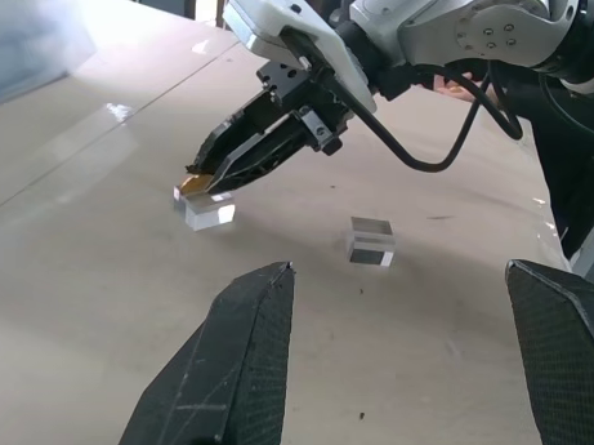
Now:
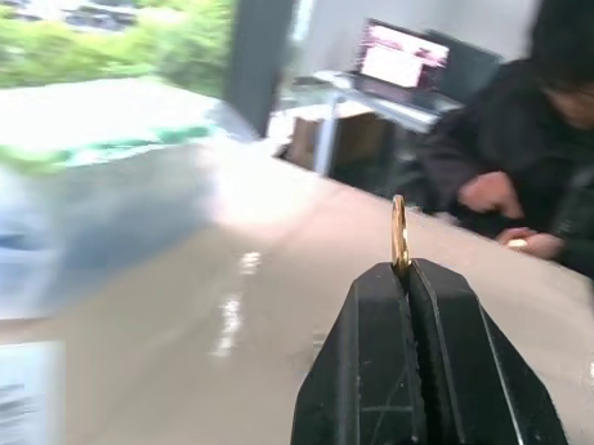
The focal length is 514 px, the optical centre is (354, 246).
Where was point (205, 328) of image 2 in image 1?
[38, 184]
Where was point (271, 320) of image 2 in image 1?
[130, 172]
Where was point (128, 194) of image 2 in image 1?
out of view
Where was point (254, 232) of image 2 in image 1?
[123, 83]
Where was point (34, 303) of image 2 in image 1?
out of view
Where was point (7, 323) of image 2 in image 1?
out of view
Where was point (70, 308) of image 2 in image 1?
out of view
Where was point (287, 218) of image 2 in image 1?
[170, 69]
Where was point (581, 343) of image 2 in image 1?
[516, 181]
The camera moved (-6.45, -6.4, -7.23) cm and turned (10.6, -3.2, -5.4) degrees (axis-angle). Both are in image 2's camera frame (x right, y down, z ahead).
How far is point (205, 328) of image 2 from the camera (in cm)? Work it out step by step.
Same point in image 1: (38, 184)
Lens distortion: small
With the camera's turn undone = (38, 184) rotated by (-10.6, 3.2, 5.4) degrees = (82, 253)
Parallax in x = 82 - 205 = -123 px
Pixels from centre = 82 - 354 = -272 px
Depth = (focal length · move right - pixels from centre · move ahead) / parallax = (514 · (-6.45) - (-272) · (-7.23)) / (-123) = (-3315.3 - 1966.56) / (-123) = -5281.86 / (-123) = 42.9 cm
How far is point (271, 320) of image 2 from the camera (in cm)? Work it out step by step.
Same point in image 1: (130, 172)
Lens distortion: small
With the camera's turn undone = (130, 172) rotated by (-10.6, 3.2, 5.4) degrees = (169, 249)
Parallax in x = 169 - 271 = -102 px
Pixels from centre = 169 - 354 = -185 px
Depth = (focal length · move right - pixels from centre · move ahead) / parallax = (514 · (-6.45) - (-185) · (-7.23)) / (-102) = (-3315.3 - 1337.55) / (-102) = -4652.85 / (-102) = 45.6 cm
